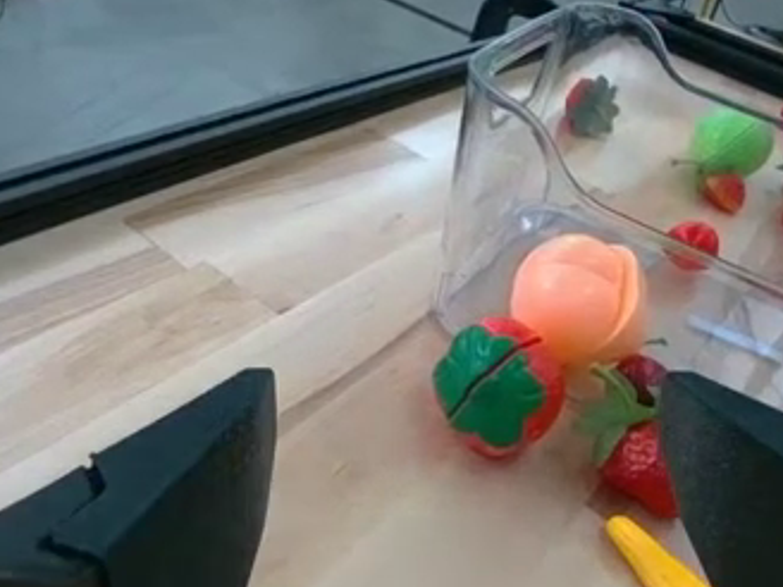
Question: Say whether the tupperware seen at x=512, y=141 is less than 12 cm from the pincer tips.
(A) Yes (B) No
Answer: B

